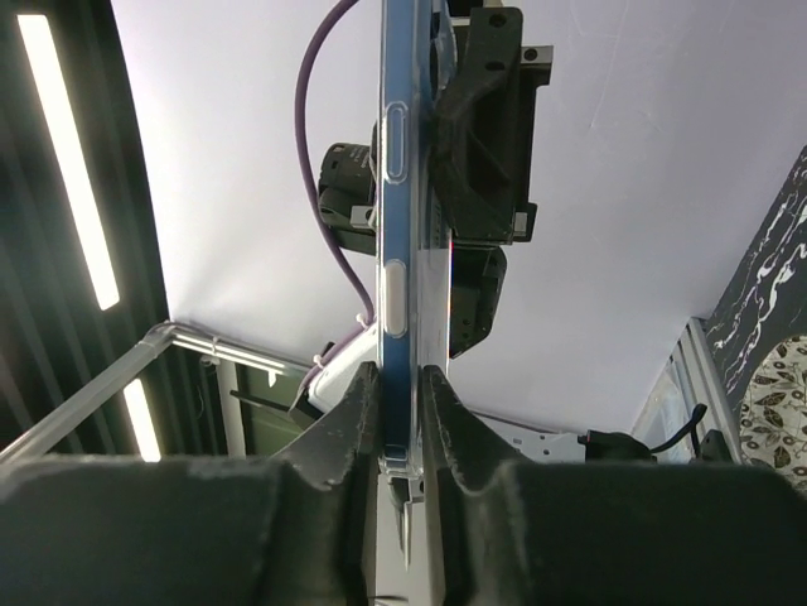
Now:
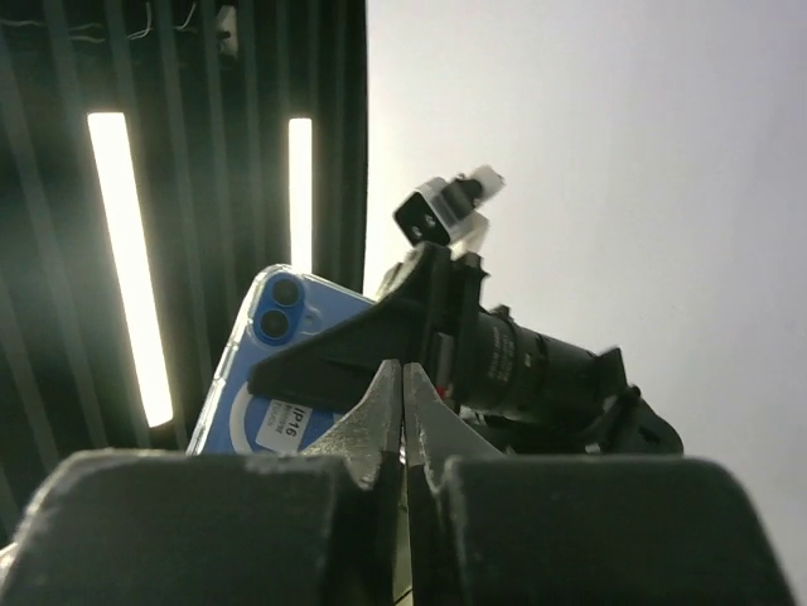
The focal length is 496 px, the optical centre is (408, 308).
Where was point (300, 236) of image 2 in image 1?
[69, 158]
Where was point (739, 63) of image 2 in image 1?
out of view
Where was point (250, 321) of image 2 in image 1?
moved
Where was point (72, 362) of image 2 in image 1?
out of view
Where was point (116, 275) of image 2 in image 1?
out of view
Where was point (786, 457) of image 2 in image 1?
[526, 266]
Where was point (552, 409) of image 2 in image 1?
moved
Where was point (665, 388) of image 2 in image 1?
hidden
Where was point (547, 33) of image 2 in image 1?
out of view
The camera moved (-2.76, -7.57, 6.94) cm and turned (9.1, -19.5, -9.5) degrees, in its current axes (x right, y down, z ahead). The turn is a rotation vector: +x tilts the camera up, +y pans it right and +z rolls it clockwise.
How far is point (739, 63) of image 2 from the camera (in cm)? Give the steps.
Match in image 1: out of view, so can't triangulate
Depth ≈ 47.6 cm
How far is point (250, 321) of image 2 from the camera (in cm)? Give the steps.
Match in image 1: it moved, so can't triangulate
Depth ≈ 23.8 cm
